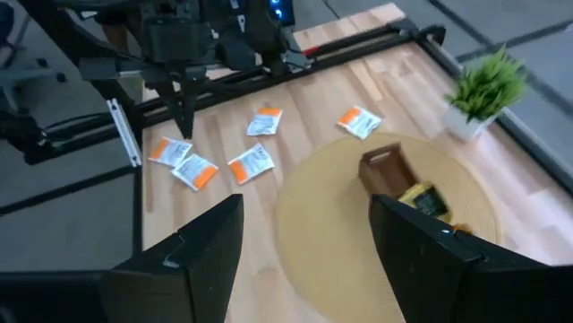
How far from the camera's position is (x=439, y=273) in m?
0.070

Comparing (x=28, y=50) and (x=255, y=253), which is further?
(x=28, y=50)

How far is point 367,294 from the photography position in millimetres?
439

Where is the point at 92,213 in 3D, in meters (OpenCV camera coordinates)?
(-1.052, 0.303, 1.580)

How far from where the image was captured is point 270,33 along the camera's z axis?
2.035 feet

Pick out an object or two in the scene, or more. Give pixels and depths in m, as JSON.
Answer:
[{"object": "white-and-orange sachets", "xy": [252, 163], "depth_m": 0.601}, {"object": "plant", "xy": [485, 85], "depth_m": 0.464}]

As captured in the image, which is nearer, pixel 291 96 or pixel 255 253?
pixel 255 253

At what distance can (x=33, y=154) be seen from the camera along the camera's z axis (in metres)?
0.681

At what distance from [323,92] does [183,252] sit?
65.9 centimetres

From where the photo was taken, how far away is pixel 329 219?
514 millimetres

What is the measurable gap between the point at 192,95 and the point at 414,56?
0.599 meters

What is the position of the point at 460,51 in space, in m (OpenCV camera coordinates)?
(1.154, -0.700, 1.898)

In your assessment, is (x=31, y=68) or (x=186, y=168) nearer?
(x=186, y=168)

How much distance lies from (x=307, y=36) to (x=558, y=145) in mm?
1470

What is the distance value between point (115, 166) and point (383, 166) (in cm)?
172.3

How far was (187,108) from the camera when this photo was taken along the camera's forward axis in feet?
1.120

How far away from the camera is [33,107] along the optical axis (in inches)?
85.39

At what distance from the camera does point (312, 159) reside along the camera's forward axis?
1.936 ft
